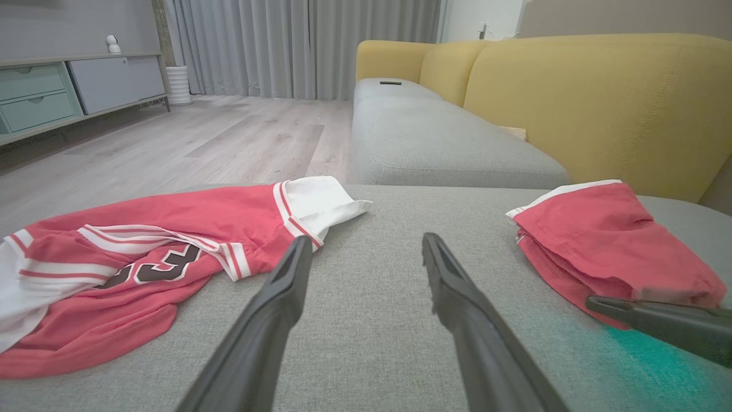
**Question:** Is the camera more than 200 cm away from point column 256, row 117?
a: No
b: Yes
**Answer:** b: Yes

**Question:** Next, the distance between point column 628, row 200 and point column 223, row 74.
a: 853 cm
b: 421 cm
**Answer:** b: 421 cm

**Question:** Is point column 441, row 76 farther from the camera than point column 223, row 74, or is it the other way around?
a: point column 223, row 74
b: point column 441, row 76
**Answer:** a: point column 223, row 74

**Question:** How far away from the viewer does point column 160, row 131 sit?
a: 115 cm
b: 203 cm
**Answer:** b: 203 cm

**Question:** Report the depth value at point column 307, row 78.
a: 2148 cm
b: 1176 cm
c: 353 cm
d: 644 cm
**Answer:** c: 353 cm

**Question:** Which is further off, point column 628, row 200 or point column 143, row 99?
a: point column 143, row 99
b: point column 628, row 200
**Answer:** a: point column 143, row 99

